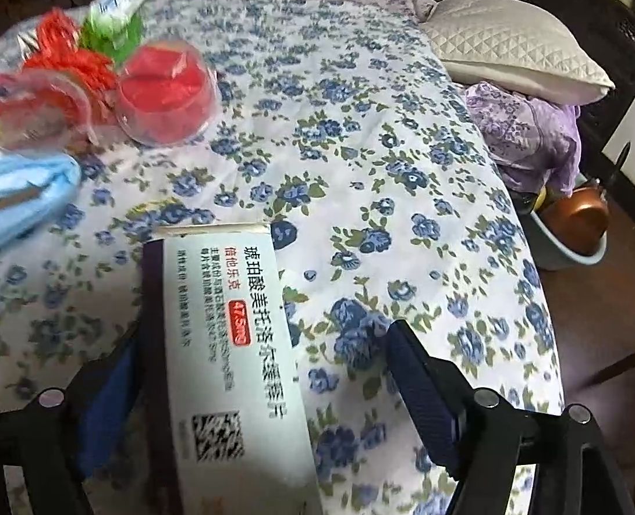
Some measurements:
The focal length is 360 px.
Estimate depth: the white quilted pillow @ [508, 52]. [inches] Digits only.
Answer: 15.9
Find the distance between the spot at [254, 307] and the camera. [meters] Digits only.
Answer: 0.105
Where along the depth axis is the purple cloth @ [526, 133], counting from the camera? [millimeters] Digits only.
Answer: 388
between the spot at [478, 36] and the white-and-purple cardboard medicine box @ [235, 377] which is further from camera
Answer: spot at [478, 36]
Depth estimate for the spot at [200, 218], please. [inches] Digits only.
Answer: 5.6
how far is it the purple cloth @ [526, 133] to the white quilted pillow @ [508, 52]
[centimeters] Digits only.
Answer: 13.6
